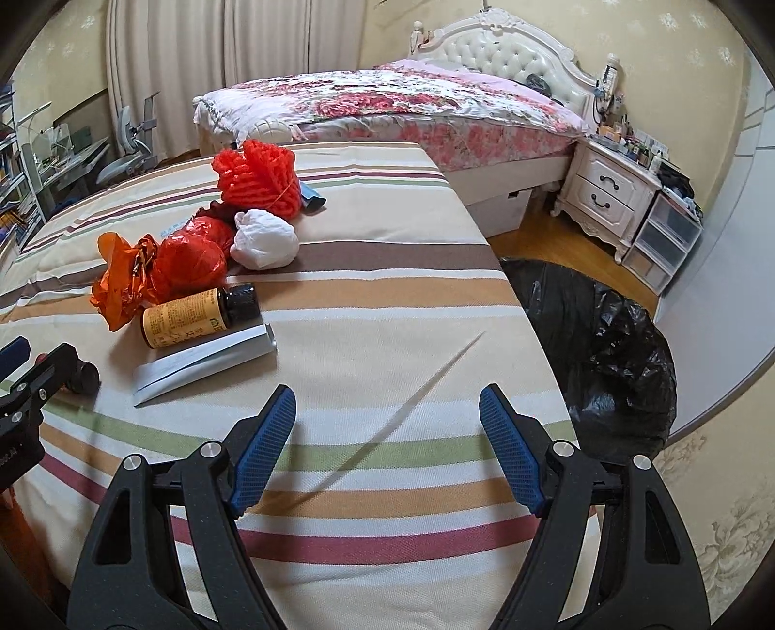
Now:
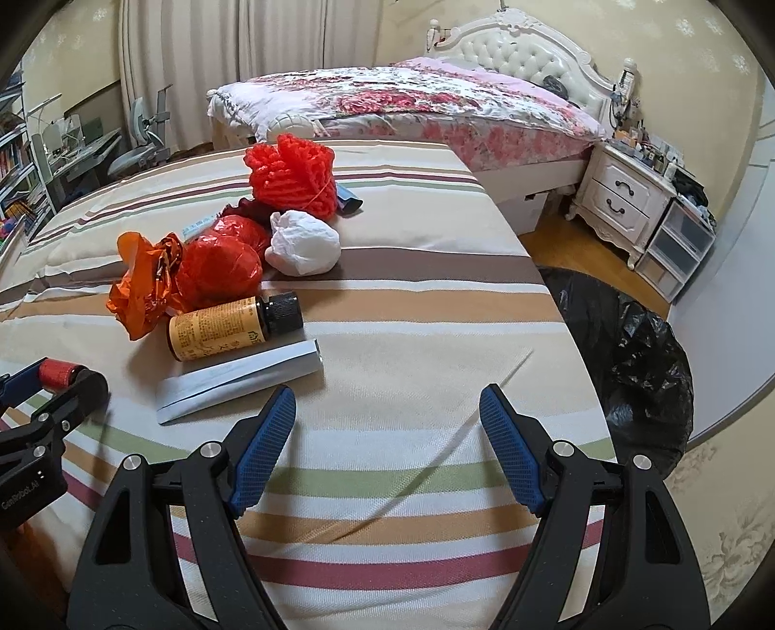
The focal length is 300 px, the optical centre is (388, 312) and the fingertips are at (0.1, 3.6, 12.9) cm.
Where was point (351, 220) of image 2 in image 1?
[315, 217]
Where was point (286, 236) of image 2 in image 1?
[246, 233]
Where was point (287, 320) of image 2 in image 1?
[245, 308]
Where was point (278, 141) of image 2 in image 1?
[244, 146]
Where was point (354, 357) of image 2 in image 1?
[306, 341]
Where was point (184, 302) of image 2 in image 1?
[158, 296]
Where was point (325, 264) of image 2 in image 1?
[282, 257]
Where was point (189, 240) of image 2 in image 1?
[164, 240]
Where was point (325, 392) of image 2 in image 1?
[276, 373]
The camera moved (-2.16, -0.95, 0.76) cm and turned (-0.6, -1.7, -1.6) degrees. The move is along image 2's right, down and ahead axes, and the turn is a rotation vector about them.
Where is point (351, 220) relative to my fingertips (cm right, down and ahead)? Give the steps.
Match in image 1: (315, 217)
Lens distortion: too large to triangulate
Estimated depth ≈ 21.6 cm
Right of the camera ≈ -2.8 cm
Down from the camera ≈ -6.9 cm
Offset = (right, down, depth) − fingertips = (-2.8, -6.9, 21.6) − (0.1, 3.6, 12.9) = (-2.9, -10.5, 8.7) cm
Would closing now pinch that exact spot? no
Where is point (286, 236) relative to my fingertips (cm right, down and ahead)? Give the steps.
Match in image 1: (246, 233)
Lens distortion: too large to triangulate
Estimated depth ≈ 14.8 cm
Right of the camera ≈ -5.4 cm
Down from the camera ≈ -4.0 cm
Offset = (right, down, depth) − fingertips = (-5.4, -4.0, 14.8) − (0.1, 3.6, 12.9) = (-5.5, -7.6, 1.9) cm
Would closing now pinch that exact spot? no
